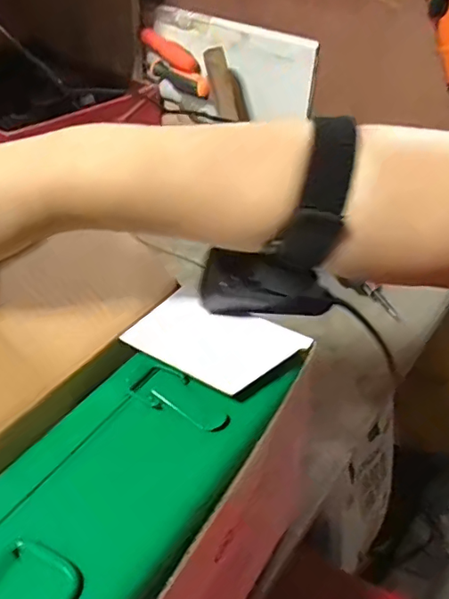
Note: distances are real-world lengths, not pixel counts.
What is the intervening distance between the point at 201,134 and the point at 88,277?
103 millimetres

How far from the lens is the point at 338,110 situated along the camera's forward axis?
67.5cm

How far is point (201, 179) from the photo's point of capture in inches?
9.00

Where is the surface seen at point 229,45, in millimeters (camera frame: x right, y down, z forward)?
(6, -330, 685)

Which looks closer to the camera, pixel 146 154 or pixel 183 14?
pixel 146 154

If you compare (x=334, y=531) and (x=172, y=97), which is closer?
(x=334, y=531)

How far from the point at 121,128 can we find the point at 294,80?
1.578 ft

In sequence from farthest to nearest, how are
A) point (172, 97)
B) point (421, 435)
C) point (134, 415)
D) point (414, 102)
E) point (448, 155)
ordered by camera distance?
point (421, 435), point (172, 97), point (414, 102), point (134, 415), point (448, 155)

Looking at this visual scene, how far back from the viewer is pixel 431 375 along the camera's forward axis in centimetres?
86.4

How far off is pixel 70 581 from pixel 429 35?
22.04 inches

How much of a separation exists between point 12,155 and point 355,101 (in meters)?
0.53

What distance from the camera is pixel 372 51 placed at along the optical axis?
59.5 centimetres

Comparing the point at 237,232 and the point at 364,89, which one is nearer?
the point at 237,232

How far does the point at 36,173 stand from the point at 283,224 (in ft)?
0.35

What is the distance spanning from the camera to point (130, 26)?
2.445 feet

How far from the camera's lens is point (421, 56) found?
55.2 centimetres

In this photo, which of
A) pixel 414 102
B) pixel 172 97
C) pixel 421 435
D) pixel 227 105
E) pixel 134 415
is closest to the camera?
pixel 134 415

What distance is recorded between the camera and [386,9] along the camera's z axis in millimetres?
554

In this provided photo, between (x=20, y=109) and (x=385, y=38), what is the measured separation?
47.2 centimetres

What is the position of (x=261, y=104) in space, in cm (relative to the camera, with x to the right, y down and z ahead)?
(4.9, -26.0, 70.8)

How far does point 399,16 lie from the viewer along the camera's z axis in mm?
548

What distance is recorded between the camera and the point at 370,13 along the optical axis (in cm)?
56.3

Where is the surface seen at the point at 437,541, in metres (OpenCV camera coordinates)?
(0.377, 0.427, 0.961)
